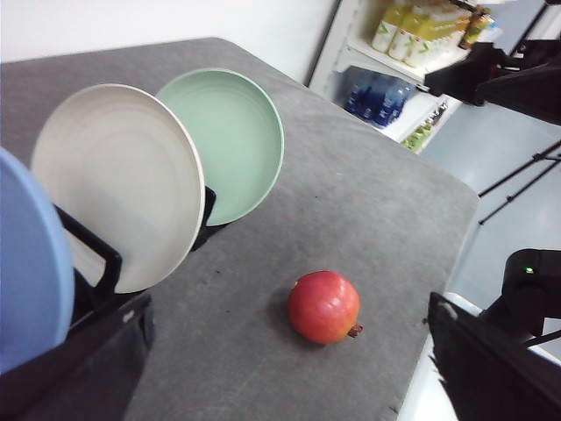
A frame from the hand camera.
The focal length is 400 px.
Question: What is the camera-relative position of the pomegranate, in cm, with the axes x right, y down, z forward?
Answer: (3.6, 10.0, 43.1)

